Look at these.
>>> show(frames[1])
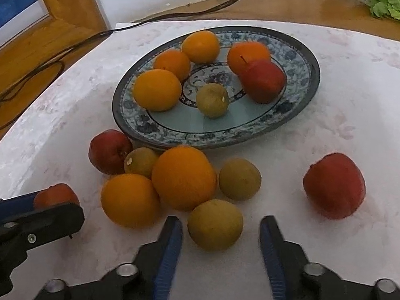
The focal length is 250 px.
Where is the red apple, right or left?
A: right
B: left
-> B
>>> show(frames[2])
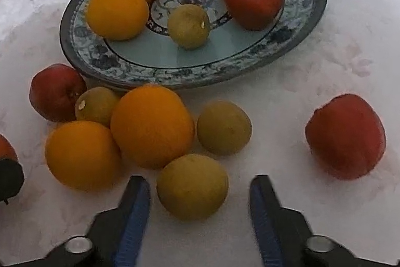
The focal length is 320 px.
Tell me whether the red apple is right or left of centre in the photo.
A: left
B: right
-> A
